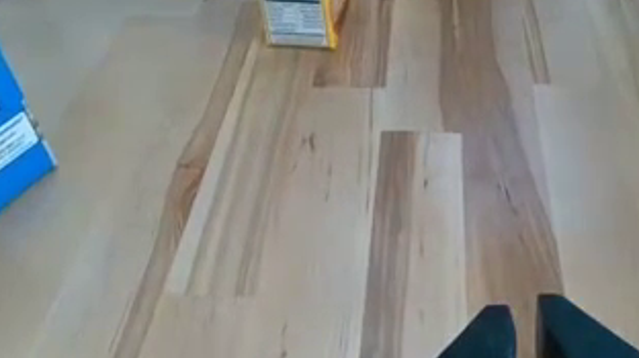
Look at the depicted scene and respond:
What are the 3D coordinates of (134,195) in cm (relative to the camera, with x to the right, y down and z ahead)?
(-8.8, 0.9, 35.5)

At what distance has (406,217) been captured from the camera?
32.4 centimetres

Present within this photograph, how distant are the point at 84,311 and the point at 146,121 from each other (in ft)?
0.42

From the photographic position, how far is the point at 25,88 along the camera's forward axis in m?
0.43

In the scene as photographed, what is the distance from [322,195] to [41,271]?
12.8 cm

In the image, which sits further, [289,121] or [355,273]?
[289,121]

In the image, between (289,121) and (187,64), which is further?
(187,64)

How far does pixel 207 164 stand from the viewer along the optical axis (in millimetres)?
366

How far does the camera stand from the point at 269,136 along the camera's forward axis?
1.243 ft

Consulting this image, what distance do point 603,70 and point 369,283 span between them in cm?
21.8

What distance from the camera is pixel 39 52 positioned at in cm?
45.7

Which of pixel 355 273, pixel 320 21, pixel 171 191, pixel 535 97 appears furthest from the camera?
pixel 320 21

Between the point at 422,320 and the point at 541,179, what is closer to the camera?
the point at 422,320

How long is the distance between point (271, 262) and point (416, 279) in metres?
0.07

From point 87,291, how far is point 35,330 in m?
0.02

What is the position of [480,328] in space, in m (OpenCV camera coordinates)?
(0.022, 0.021, 0.088)

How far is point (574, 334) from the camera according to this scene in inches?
3.26

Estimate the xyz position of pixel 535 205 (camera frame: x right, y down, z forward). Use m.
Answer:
(0.108, 0.013, 0.321)

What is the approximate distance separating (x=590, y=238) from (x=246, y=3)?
0.977ft

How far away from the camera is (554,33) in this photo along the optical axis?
0.43m

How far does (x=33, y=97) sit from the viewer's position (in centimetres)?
42.3

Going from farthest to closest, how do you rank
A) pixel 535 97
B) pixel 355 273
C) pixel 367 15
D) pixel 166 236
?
pixel 367 15 → pixel 535 97 → pixel 166 236 → pixel 355 273

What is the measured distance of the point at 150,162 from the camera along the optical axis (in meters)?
0.37
